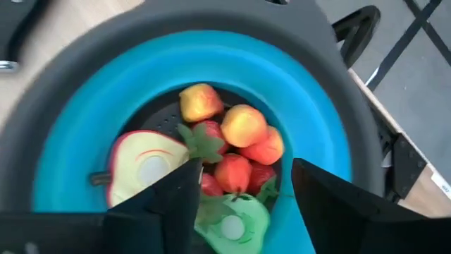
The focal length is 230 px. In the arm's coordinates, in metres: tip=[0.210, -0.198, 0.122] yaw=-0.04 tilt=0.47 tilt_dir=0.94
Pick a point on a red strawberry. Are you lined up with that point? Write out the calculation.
Red strawberry: pixel (212, 190)
Where the gripper would land: (221, 156)
Offset right in the picture ≈ -0.004 m
Offset up in the picture ≈ -0.025 m
Picture right, in the arm's axes = (cos(yaw), sin(yaw)) = (cos(-0.04), sin(-0.04)) = (0.999, -0.040)
Picture up, in the arm's axes = (-sin(yaw), cos(yaw)) = (0.040, 0.999)
Move = offset right × picture right + offset up × picture up = -0.004 × (0.999, -0.040) + (-0.025) × (0.040, 0.999) = (-0.005, -0.025) m
Goal = tip + move = (0.210, -0.198) + (-0.005, -0.025) = (0.205, -0.223) m
Length of the move = √((-0.005)² + (-0.025)²) = 0.025 m
Lined up (within 0.02 m)? 0.025 ≥ 0.02, so no
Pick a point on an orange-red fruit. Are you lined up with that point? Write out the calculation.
Orange-red fruit: pixel (243, 126)
Where the gripper would land: (221, 156)
Offset right in the picture ≈ 0.014 m
Offset up in the picture ≈ 0.021 m
Picture right, in the arm's axes = (cos(yaw), sin(yaw)) = (cos(-0.04), sin(-0.04)) = (0.999, -0.040)
Picture up, in the arm's axes = (-sin(yaw), cos(yaw)) = (0.040, 0.999)
Move = offset right × picture right + offset up × picture up = 0.014 × (0.999, -0.040) + 0.021 × (0.040, 0.999) = (0.015, 0.020) m
Goal = tip + move = (0.210, -0.198) + (0.015, 0.020) = (0.225, -0.178) m
Length of the move = √(0.015² + 0.020²) = 0.025 m
Lined up (within 0.02 m)? 0.025 ≥ 0.02, so no
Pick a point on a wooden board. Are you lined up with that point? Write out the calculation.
Wooden board: pixel (72, 16)
Where the gripper would land: (221, 156)
Offset right in the picture ≈ -0.103 m
Offset up in the picture ≈ 0.100 m
Picture right, in the arm's axes = (cos(yaw), sin(yaw)) = (cos(-0.04), sin(-0.04)) = (0.999, -0.040)
Picture up, in the arm's axes = (-sin(yaw), cos(yaw)) = (0.040, 0.999)
Move = offset right × picture right + offset up × picture up = -0.103 × (0.999, -0.040) + 0.100 × (0.040, 0.999) = (-0.099, 0.104) m
Goal = tip + move = (0.210, -0.198) + (-0.099, 0.104) = (0.111, -0.094) m
Length of the move = √((-0.099)² + 0.104²) = 0.144 m
Lined up (within 0.02 m)? 0.144 ≥ 0.02, so no
